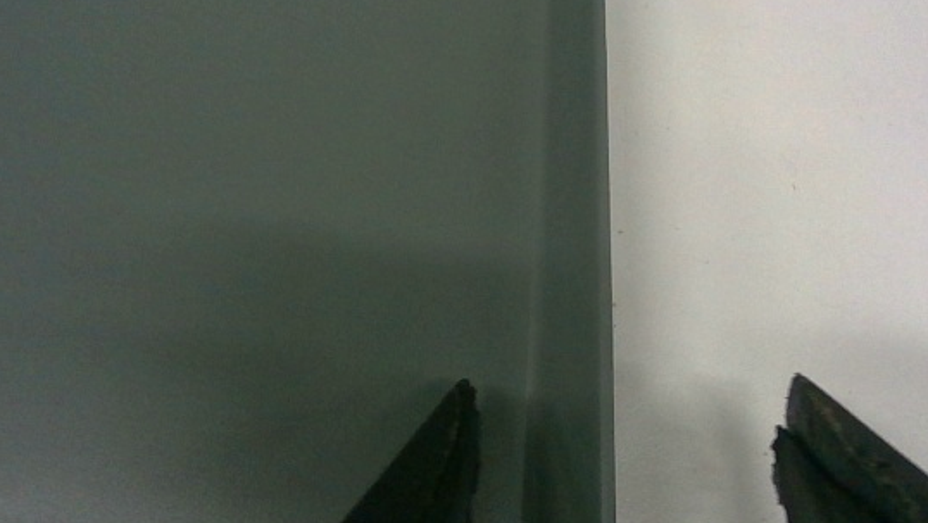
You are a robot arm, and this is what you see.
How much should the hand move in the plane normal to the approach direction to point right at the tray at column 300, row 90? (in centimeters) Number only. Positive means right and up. -5.7, 3.2
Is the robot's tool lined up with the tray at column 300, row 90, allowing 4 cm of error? No.
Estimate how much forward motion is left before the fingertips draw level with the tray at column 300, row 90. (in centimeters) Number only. 4.6
